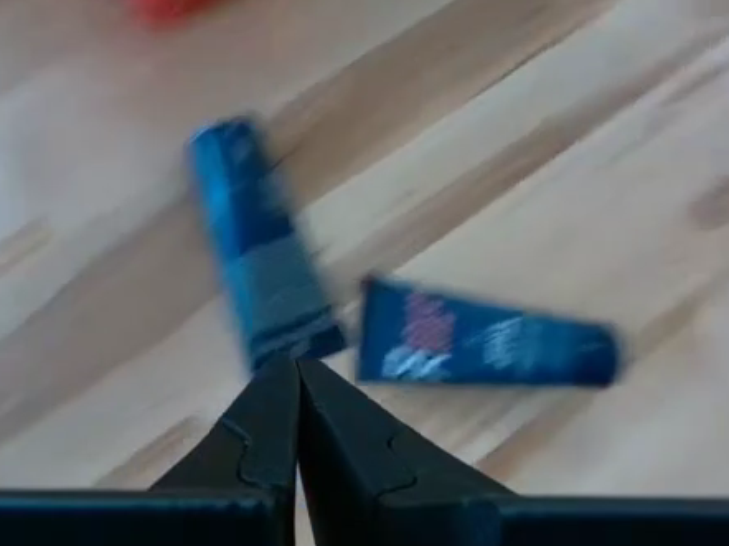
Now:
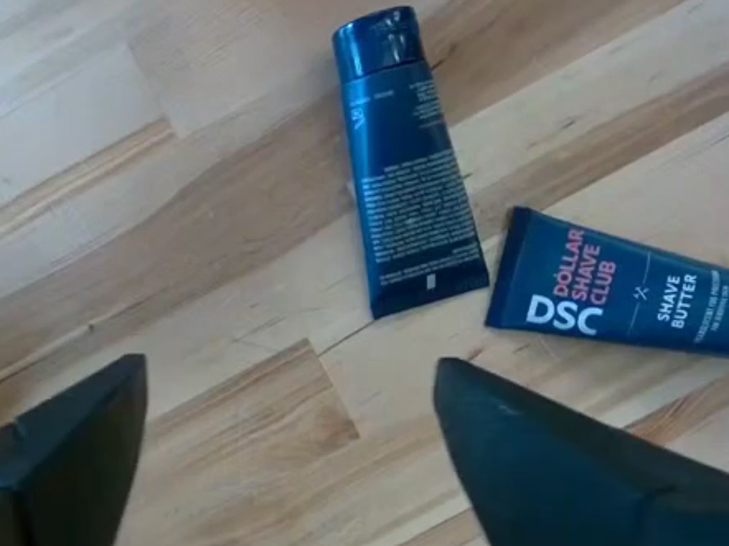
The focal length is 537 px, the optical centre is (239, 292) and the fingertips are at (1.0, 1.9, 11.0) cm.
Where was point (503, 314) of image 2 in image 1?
[371, 368]
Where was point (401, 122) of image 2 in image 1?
[252, 215]
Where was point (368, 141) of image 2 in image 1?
[230, 231]
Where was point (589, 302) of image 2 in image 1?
[437, 351]
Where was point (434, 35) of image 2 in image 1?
[280, 132]
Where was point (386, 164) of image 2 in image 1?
[246, 250]
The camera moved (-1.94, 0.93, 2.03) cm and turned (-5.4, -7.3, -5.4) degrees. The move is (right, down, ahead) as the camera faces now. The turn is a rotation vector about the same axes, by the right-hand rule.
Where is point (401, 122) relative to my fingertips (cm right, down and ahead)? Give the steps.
In image 1: (252, 215)
Lens distortion: small
Corrected for the turn = (252, 215) rotated by (5.4, 7.3, 5.4) degrees = (332, 166)
Disparity in x = 332 - 401 = -69 px
Pixels from centre = 332 - 239 = 93 px
Depth = (focal length × move right - pixels from centre × move ahead) / disparity = (537 × (-1.94) - 93 × 2.03) / (-69) = (-1041.78 - 188.79) / (-69) = -1230.57 / (-69) = 17.8 cm
Right of the camera = (x - centre x) × depth / focal length = (401 - 239) × 17.8 / 537 = 5.4 cm
Down from the camera = (y - centre y) × depth / focal length = (122 - 292) × 17.8 / 537 = -5.6 cm
From the fingertips = (right, down, depth) - fingertips = (5.4, -5.6, 17.8) - (1.0, 1.9, 11.0) = (4.4, -7.5, 6.8) cm
Would closing now pinch that exact spot? no
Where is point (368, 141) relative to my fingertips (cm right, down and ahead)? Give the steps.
In image 1: (230, 231)
Lens distortion: small
Corrected for the turn = (230, 231) rotated by (5.4, 7.3, 5.4) degrees = (307, 181)
Disparity in x = 307 - 368 = -61 px
Pixels from centre = 307 - 239 = 68 px
Depth = (focal length × move right - pixels from centre × move ahead) / disparity = (537 × (-1.94) - 68 × 2.03) / (-61) = (-1041.78 - 138.04) / (-61) = -1179.82 / (-61) = 19.3 cm
Right of the camera = (x - centre x) × depth / focal length = (368 - 239) × 19.3 / 537 = 4.6 cm
Down from the camera = (y - centre y) × depth / focal length = (141 - 292) × 19.3 / 537 = -5.4 cm
From the fingertips = (right, down, depth) - fingertips = (4.6, -5.4, 19.3) - (1.0, 1.9, 11.0) = (3.6, -7.3, 8.3) cm
Would closing now pinch that exact spot? no
